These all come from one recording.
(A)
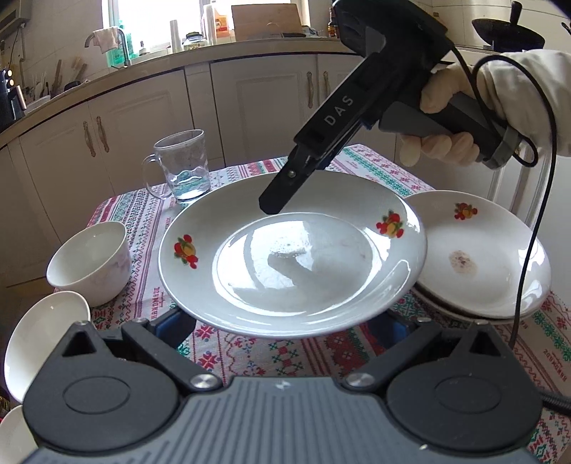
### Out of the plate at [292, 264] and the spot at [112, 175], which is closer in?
The plate at [292, 264] is in front.

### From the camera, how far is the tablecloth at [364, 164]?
Roughly 0.451 m.

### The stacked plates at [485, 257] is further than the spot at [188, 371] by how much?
0.164 m more distance.

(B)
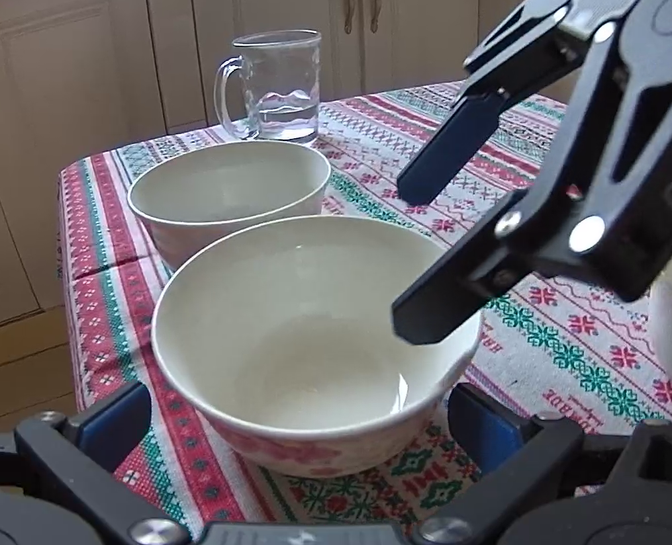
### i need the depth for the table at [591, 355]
The camera is 0.210 m from the table at [591, 355].

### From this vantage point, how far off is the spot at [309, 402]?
0.188 m or so.

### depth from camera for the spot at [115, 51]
I'd estimate 0.804 m.

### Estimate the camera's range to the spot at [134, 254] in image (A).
Somewhere near 0.301 m.

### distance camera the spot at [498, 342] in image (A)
Estimated at 0.065 m.

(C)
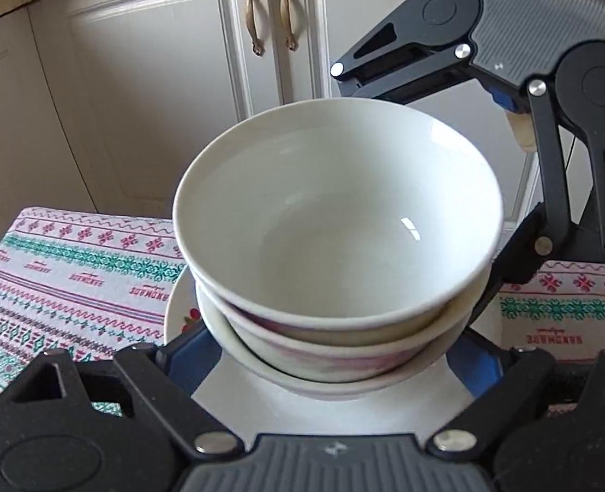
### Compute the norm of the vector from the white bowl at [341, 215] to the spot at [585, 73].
Just about 0.119 m.

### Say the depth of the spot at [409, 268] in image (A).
It's roughly 0.139 m from the lens.

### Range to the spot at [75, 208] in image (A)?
The spot at [75, 208] in image (A) sits about 0.855 m away.

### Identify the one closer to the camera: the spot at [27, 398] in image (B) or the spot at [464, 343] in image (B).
Looks like the spot at [464, 343] in image (B).

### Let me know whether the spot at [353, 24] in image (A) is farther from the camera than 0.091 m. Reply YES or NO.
YES

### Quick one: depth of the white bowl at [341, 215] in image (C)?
Close to 0.174 m.

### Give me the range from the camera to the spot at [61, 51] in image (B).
Approximately 0.747 m.

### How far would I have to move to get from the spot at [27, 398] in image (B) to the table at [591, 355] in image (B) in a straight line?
I get 1.076 m.

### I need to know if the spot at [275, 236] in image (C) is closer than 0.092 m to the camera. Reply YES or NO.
NO

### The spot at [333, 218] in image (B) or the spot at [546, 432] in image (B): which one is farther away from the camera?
The spot at [333, 218] in image (B) is farther.

